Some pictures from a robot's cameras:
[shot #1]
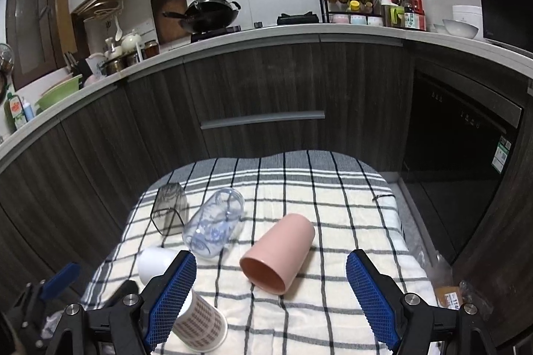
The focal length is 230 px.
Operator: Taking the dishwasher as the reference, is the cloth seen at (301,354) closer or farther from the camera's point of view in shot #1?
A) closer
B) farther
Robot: A) closer
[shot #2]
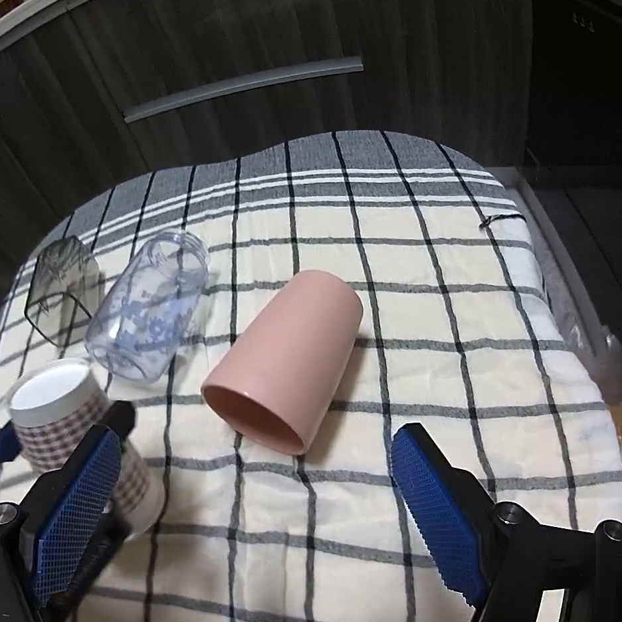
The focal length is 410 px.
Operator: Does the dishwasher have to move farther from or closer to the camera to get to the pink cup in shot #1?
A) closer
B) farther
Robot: A) closer
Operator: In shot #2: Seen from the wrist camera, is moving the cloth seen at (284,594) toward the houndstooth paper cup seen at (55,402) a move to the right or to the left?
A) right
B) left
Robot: B) left
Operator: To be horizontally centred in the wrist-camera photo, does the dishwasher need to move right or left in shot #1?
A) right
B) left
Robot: B) left
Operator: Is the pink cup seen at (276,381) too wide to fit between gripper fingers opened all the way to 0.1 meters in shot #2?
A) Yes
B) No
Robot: B) No
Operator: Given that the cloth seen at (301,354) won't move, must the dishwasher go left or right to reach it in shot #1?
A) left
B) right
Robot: A) left
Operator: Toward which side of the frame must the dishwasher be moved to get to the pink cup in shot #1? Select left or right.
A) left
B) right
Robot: A) left
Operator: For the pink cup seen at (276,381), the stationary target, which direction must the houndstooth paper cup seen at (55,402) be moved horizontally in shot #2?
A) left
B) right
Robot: B) right
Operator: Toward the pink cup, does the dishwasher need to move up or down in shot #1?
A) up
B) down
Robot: B) down
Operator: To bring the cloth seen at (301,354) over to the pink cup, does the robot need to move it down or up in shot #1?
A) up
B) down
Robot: A) up
